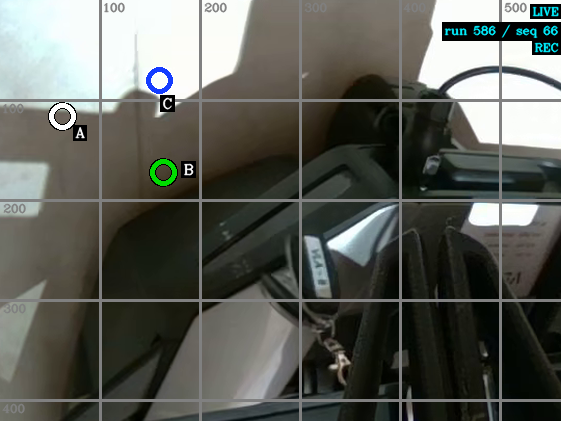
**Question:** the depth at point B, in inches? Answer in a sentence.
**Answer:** The z-distance from the camera to point B is 26 in.

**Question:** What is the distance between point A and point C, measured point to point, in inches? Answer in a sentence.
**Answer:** Point A and point C sit about 3 in from each other.

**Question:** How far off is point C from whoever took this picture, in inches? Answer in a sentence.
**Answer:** From the lens, point C is about 24 in away.

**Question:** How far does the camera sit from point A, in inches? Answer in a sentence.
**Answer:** The distance from the camera to point A is 24 in.

